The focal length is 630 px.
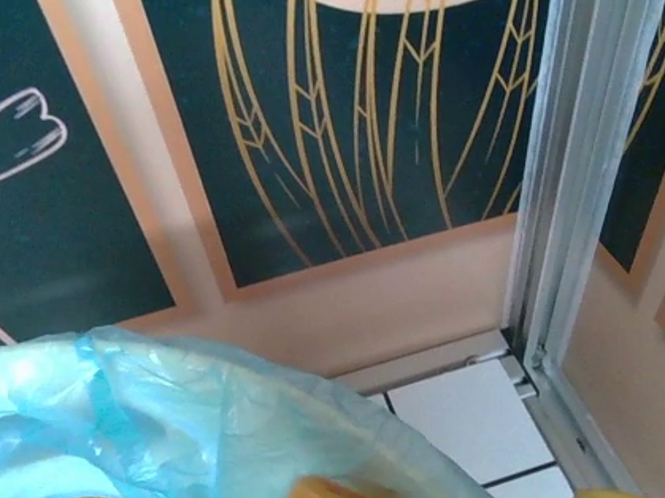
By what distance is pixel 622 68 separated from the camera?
0.347 metres

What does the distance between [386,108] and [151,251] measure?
0.166 meters

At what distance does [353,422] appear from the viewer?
0.142 m

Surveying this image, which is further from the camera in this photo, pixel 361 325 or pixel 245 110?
pixel 361 325

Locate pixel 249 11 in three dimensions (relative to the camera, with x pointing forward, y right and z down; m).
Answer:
(0.309, -0.040, -0.113)

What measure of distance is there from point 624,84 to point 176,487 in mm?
311

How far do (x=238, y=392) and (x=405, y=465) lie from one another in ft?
0.156

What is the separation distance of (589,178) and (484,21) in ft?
0.400

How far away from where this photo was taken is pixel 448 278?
484 millimetres

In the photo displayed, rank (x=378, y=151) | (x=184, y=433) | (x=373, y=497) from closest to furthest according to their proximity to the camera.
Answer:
(x=373, y=497)
(x=184, y=433)
(x=378, y=151)

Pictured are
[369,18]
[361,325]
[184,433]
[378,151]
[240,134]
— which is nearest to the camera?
[184,433]

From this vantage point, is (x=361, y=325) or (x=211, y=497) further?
(x=361, y=325)

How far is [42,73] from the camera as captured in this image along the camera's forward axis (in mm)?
300

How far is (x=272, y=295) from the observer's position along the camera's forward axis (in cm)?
44.4

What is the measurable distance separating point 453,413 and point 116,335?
0.355 meters

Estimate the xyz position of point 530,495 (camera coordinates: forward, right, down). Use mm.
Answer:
(419, 137, 170)

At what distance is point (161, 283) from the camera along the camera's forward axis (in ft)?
1.335

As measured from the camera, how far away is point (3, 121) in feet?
1.014

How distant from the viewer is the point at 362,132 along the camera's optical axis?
37.3 centimetres

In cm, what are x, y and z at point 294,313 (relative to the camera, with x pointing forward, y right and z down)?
(46.2, -2.8, 4.8)

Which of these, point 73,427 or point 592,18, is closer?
point 73,427

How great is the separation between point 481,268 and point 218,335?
0.681 feet

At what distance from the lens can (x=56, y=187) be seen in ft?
1.119
